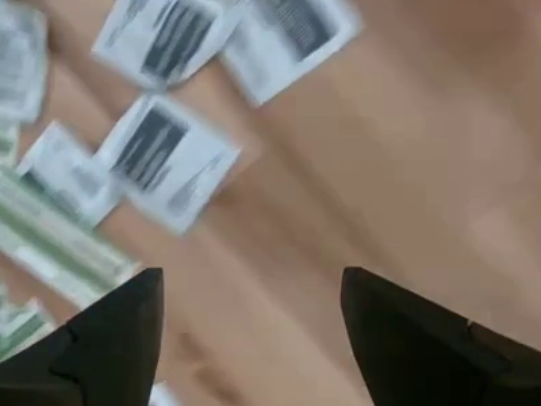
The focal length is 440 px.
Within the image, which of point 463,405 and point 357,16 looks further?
point 357,16

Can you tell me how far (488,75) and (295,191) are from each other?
0.323ft

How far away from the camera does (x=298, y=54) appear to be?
0.666ft

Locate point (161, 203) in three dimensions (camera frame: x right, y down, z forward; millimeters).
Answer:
(-53, 0, 206)

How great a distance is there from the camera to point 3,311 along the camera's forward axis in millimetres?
208

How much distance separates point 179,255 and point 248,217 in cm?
3.8

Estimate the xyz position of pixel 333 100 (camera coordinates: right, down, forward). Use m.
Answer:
(0.028, -0.046, 0.205)

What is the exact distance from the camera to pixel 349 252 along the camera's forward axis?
0.211 meters

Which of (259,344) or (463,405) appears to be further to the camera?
(259,344)

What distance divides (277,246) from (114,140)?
3.68 inches

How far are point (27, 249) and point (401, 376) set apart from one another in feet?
0.626

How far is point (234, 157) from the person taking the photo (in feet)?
0.676

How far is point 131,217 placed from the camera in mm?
207

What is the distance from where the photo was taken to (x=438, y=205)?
0.210 meters

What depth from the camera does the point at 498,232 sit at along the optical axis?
0.696 feet

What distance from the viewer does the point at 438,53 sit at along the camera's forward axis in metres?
0.205

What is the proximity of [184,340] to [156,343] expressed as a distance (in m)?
0.127

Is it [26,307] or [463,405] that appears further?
[26,307]

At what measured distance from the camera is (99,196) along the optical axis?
0.672 feet

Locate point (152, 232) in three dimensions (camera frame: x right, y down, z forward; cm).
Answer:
(-5.8, 1.4, 20.8)
